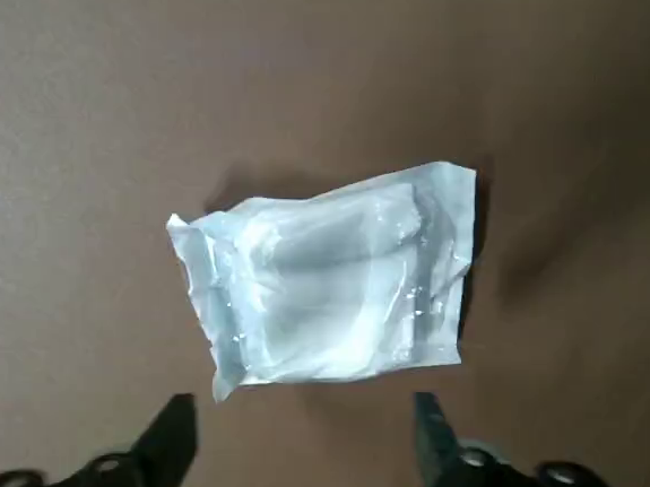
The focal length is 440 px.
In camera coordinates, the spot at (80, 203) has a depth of 6 inches.
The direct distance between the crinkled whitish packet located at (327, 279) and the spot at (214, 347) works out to 2 inches.
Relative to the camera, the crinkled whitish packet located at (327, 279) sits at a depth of 7 inches.
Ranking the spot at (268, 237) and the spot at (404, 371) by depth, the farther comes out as the spot at (404, 371).
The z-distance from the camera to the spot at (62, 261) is 6 inches.
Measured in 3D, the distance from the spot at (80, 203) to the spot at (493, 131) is 6 inches.
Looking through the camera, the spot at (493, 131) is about 6 inches away.
